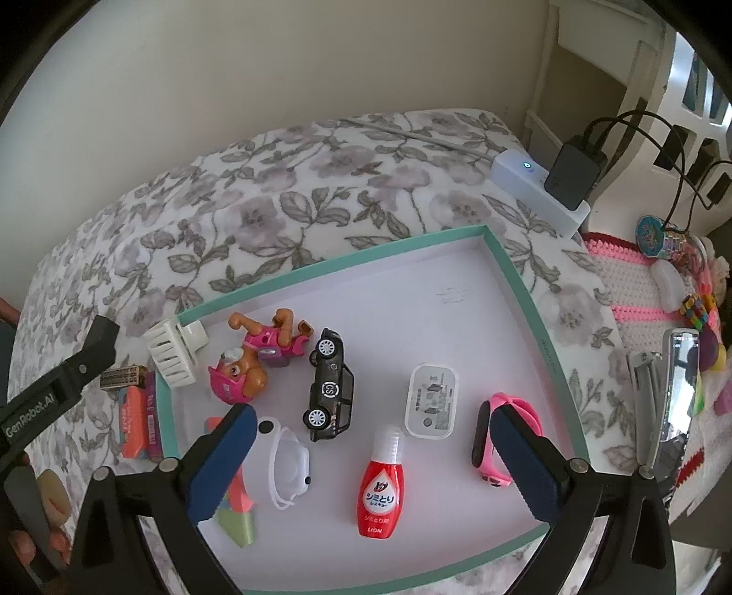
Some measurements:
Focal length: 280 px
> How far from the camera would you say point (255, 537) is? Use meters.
0.152 meters
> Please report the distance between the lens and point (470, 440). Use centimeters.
17.1 centimeters
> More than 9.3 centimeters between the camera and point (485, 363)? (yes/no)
Yes
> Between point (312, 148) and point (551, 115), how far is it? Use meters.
0.403 meters
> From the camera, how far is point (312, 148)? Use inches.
11.9 inches
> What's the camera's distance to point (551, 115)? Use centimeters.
30.7 centimeters
